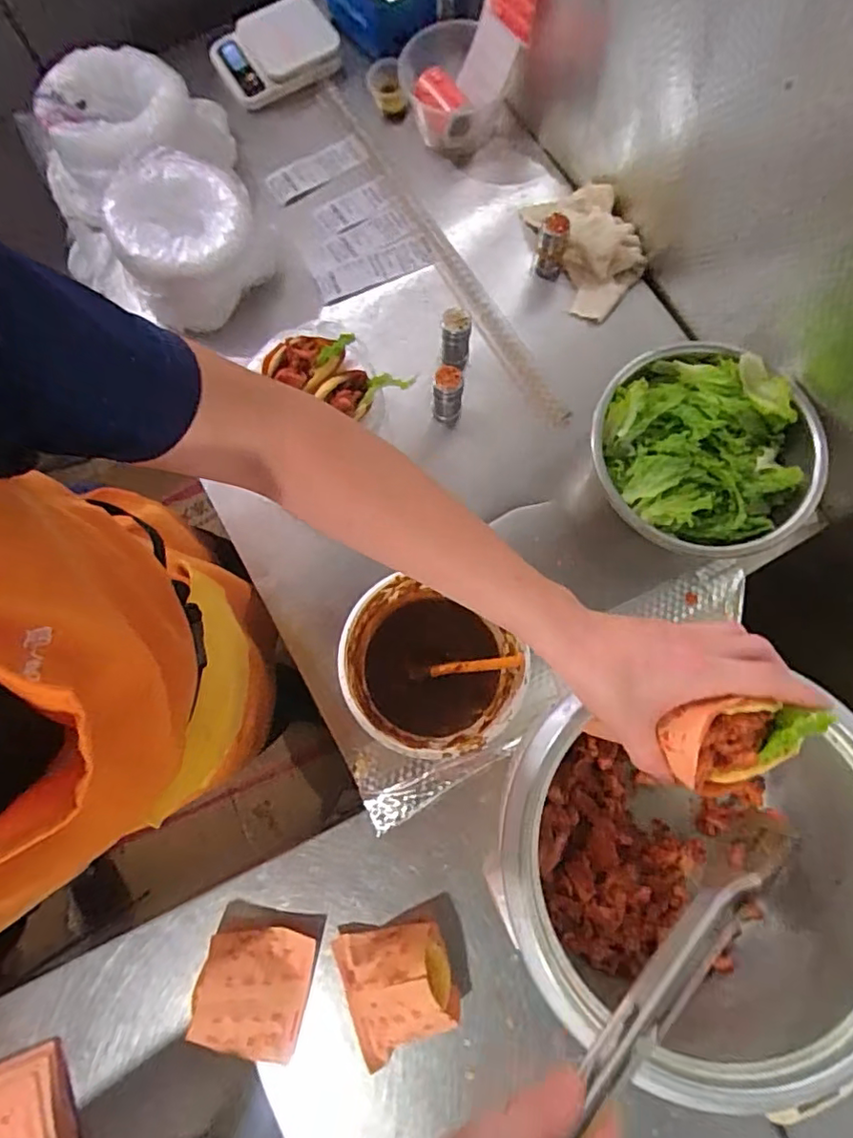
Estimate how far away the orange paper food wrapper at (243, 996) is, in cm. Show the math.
Opposite edges: (282, 927), (247, 1061)
Real span ≈ 15.1 cm
Span in pixels = √((282 - 247)² + (1061 - 927)²) = 138 px
Focal length ≈ 580 px
Depth = focal length × real span / span in pixels = 580 × 15.1 / 138 = 63.5 cm
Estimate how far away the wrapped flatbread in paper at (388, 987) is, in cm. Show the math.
Opposite edges: (341, 930), (381, 1069)
Real span ≈ 15.6 cm
Span in pixels = √((381 - 341)² + (1069 - 930)²) = 145 px
Depth = focal length × real span / span in pixels = 580 × 15.6 / 145 = 62.4 cm
